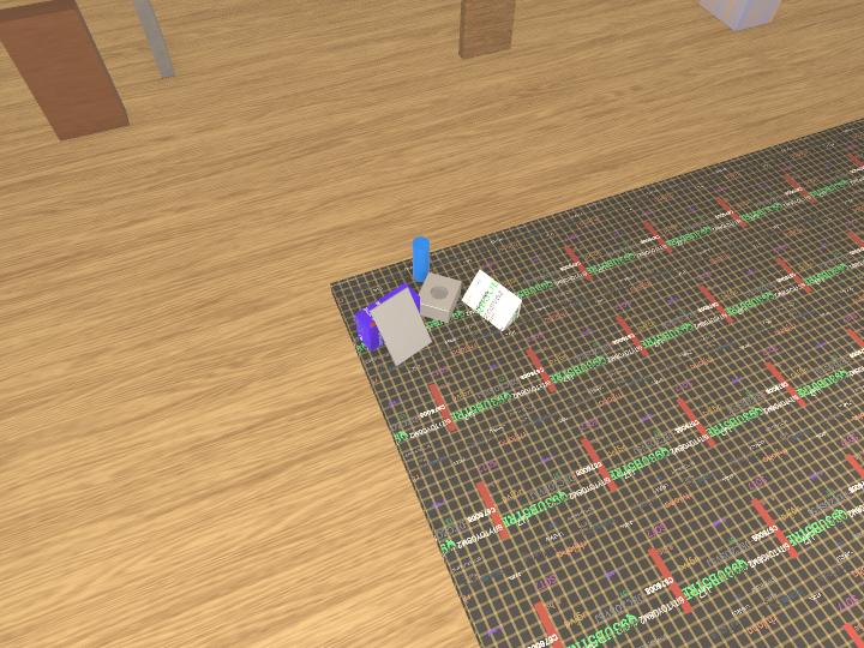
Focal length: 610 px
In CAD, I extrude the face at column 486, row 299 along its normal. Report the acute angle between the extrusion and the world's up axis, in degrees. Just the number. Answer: 49
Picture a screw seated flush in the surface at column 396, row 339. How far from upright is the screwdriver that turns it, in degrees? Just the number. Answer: 54
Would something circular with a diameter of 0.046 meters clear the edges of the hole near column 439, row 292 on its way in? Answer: no
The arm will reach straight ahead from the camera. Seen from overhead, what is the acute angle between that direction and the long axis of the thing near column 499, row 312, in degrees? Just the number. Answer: 46
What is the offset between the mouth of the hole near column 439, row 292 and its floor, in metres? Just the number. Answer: 0.012
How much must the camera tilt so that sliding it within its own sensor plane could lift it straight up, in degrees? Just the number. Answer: 55
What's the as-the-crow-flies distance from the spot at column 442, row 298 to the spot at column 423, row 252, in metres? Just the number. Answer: 0.079
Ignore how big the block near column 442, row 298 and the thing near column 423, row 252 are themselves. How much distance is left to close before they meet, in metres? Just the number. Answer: 0.007
